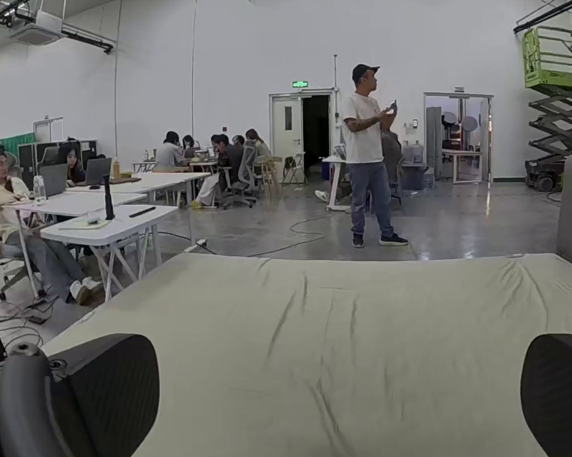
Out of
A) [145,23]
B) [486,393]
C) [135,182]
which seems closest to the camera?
[486,393]

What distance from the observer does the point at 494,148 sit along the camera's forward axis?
244.78 inches

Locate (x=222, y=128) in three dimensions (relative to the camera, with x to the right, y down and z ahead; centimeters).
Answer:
(-153.0, -229.8, 734.1)

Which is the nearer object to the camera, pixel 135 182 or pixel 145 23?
pixel 135 182

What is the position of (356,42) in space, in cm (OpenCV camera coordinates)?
(147.1, -408.0, 621.2)

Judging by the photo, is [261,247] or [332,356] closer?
[332,356]

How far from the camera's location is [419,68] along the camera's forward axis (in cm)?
609.5

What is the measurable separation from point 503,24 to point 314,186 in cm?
594.7

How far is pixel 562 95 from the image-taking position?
4.604 m

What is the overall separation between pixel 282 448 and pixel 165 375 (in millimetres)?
376

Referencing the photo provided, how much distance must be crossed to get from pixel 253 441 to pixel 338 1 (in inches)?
307.30

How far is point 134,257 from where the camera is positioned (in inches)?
121.13

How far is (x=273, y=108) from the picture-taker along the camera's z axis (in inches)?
277.25

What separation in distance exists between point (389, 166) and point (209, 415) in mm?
3986

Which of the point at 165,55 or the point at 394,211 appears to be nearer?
the point at 394,211

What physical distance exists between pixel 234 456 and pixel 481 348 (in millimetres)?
686

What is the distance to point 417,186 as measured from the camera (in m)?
5.834

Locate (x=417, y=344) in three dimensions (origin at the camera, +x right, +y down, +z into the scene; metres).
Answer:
(0.360, 0.344, 0.845)

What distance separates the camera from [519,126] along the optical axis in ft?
19.449

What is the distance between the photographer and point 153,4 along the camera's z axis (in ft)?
22.270

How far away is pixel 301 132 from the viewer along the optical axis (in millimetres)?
7092

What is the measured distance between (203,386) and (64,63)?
1100.1 cm

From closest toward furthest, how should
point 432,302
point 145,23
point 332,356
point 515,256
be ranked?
point 332,356 < point 432,302 < point 515,256 < point 145,23
